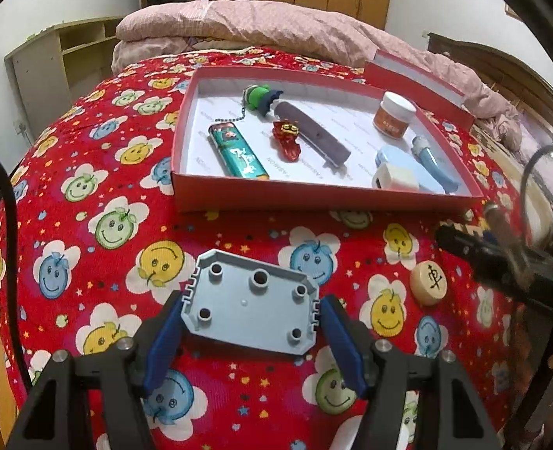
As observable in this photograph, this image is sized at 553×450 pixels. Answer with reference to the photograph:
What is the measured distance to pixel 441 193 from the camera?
188 millimetres

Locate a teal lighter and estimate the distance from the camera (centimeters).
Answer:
(239,153), 16.2 centimeters

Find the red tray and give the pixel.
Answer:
[325,202]

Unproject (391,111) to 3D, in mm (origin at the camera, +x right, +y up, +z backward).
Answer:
(127, 123, -221)

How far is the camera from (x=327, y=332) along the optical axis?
0.104 metres

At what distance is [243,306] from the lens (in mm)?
113

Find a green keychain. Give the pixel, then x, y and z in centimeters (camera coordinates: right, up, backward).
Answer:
(257,98), at (-1.6, 12.2, -20.8)

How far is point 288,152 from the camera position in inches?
7.20

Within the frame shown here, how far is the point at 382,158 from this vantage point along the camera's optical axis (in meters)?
0.193

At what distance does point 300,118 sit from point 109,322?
0.206m

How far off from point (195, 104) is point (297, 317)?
211 millimetres

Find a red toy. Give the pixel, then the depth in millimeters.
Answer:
(286, 143), 184 millimeters

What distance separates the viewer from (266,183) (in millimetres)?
125

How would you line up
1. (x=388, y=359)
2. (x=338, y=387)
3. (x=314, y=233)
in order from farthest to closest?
(x=314, y=233) > (x=338, y=387) > (x=388, y=359)

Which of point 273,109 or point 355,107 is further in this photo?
point 355,107

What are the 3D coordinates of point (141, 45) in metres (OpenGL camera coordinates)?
(-0.414, 0.593, -0.523)

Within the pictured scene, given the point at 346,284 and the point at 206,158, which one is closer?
the point at 346,284

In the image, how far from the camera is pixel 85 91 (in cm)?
115.4

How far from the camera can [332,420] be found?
91 mm

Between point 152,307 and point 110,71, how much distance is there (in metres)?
2.404

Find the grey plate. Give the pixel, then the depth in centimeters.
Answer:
[251, 311], 11.2 centimeters

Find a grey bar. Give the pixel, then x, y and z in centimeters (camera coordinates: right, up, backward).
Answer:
(313, 133), at (3.3, 7.8, -19.4)

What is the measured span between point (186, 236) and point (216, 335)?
2.45 inches
